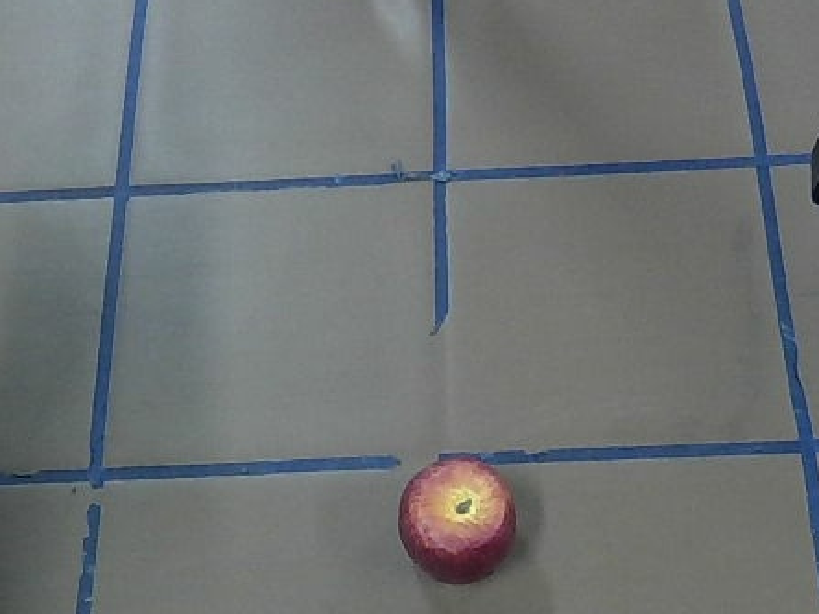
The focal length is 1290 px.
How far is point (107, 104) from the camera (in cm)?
103.4
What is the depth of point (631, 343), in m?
0.91
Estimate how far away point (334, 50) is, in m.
1.04
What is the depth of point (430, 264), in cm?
94.8
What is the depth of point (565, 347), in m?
0.92
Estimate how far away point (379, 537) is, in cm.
86.4
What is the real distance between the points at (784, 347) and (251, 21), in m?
0.51
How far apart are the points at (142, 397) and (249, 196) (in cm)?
18.5
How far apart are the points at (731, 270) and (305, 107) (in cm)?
35.5
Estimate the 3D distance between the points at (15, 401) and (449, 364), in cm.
31.2
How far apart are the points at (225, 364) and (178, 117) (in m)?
0.23
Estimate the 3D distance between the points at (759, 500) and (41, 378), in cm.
51.3
